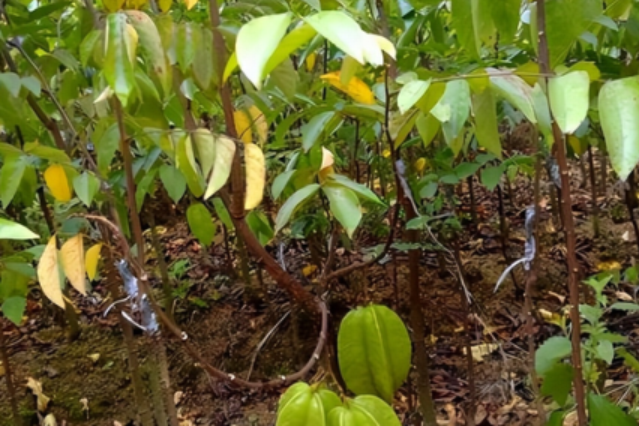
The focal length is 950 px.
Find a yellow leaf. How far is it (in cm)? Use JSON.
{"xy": [50, 273], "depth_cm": 95.1}
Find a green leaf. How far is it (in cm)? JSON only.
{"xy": [623, 122], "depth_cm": 72.4}
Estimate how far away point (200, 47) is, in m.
0.963
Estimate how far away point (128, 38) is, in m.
0.867
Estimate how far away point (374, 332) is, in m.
1.106
